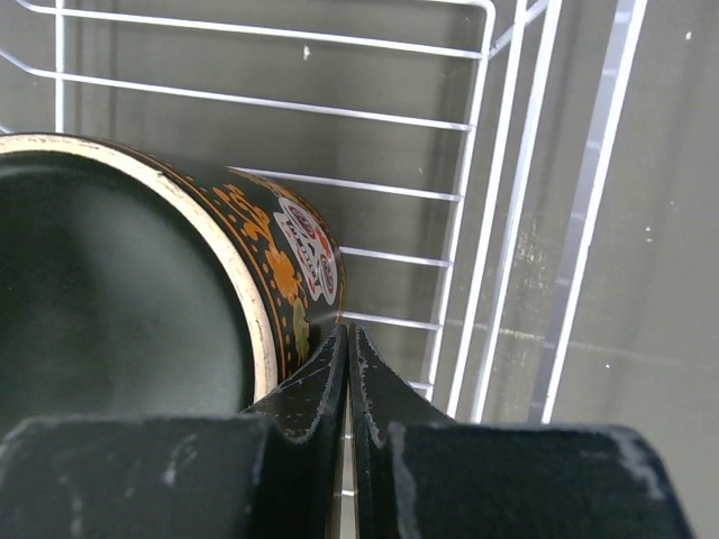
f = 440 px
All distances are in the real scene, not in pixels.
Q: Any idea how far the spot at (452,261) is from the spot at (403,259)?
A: 2.4 centimeters.
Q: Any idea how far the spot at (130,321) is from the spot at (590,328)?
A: 20.2 centimeters.
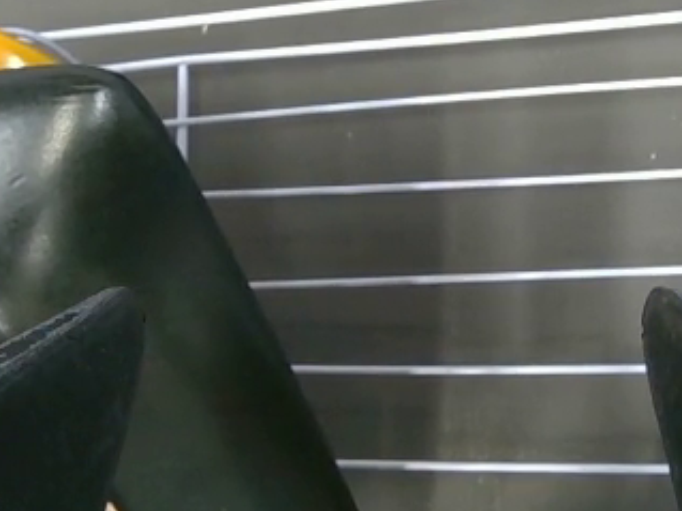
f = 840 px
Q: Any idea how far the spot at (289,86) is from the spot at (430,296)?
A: 9.7 centimeters.
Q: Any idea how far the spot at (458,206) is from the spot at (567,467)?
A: 9.5 centimeters.
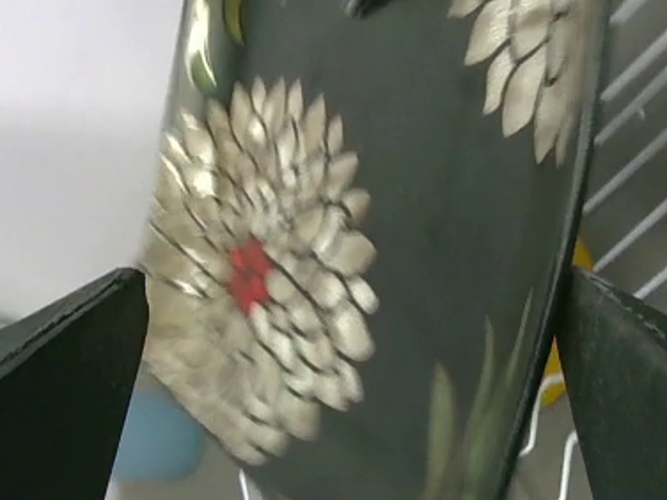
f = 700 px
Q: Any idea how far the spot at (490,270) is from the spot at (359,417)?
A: 6.0 centimeters.
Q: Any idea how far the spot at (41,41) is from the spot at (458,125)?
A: 60.5 centimeters.
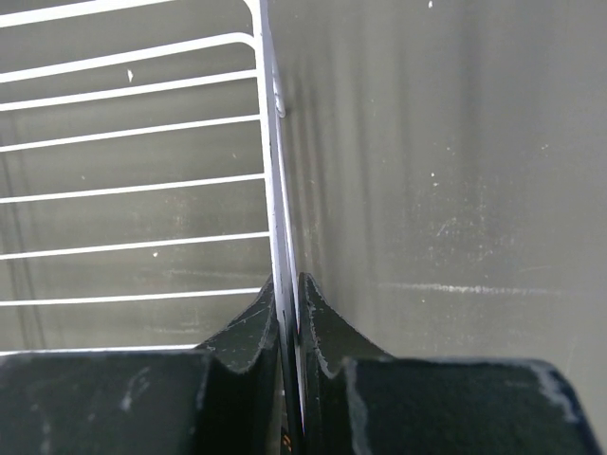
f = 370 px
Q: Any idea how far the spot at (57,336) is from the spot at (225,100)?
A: 19.8 centimeters.
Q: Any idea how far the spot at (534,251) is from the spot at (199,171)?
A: 18.8 centimeters.
